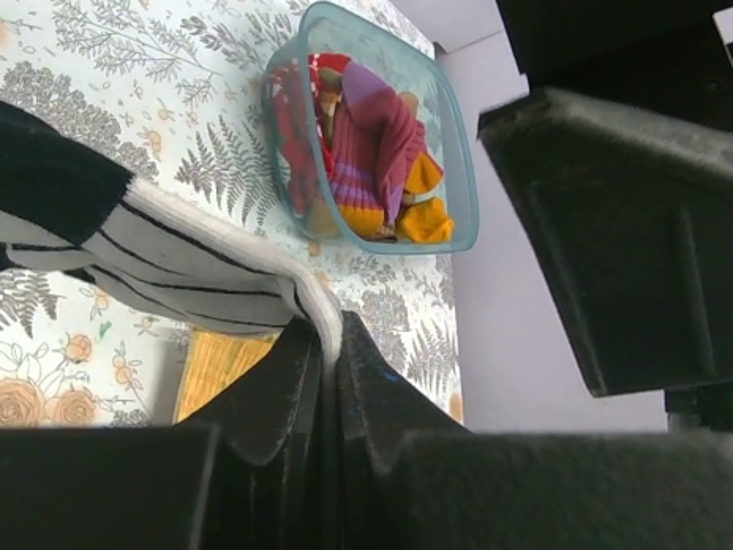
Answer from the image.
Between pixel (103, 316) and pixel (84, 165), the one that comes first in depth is pixel (84, 165).
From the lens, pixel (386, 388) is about 9.4 centimeters away.
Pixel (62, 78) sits 41.1 centimeters from the camera.
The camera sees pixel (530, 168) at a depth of 9.1 centimeters.
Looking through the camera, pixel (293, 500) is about 6.2 centimeters away.
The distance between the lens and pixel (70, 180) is 10.1 centimeters.
